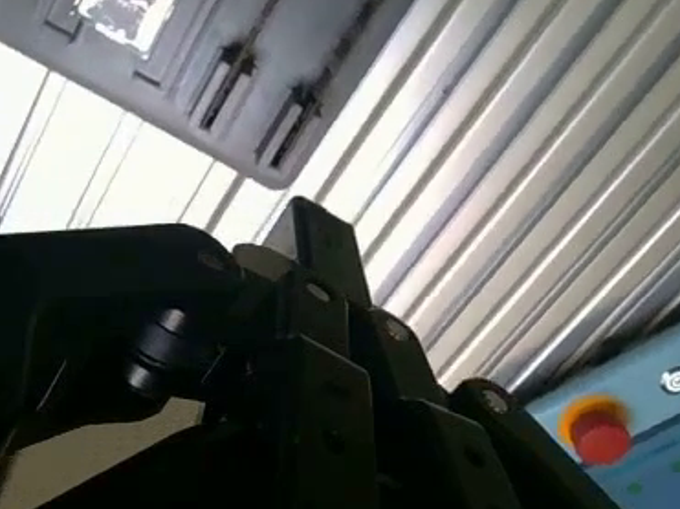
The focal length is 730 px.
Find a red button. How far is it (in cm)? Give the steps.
Location: (602, 440)
Opposite edges: (570, 437), (631, 437)
Apparent size = 631 - 570 = 61 px
Physical size ≈ 3.0 cm
Depth = focal length * physical size / apparent size = 730 * 3.0 / 61 = 35.9 cm
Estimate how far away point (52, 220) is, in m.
0.372
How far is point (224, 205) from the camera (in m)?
0.368
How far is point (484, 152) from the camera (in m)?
0.355
